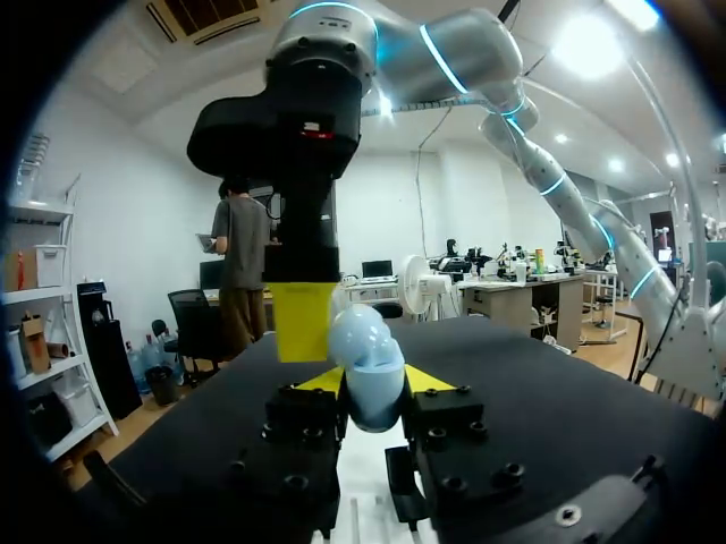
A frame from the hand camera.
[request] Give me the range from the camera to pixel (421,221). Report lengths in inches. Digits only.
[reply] 109.6
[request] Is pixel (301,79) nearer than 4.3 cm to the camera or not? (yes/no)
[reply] no
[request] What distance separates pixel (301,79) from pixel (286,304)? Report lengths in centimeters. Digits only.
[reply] 13.6
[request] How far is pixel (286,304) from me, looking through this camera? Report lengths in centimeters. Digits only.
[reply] 11.5
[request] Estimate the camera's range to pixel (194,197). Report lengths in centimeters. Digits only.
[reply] 232.9
